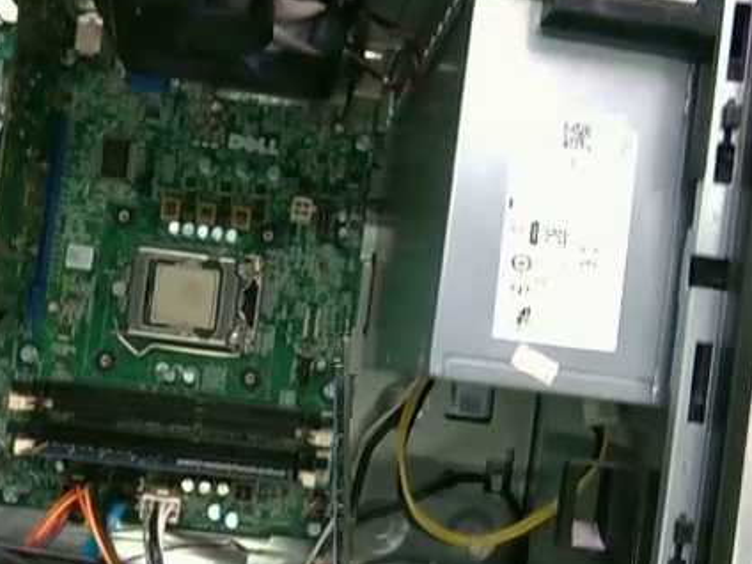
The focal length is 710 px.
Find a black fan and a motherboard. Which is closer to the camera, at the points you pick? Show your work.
Black fan: pixel (249, 9), depth ≈ 25.4 cm
Motherboard: pixel (117, 295), depth ≈ 35.9 cm
Compare the depths: 25.4 < 35.9
Answer: black fan
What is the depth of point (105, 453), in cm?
35.0
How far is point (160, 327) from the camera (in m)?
0.358
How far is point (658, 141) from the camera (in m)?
0.235
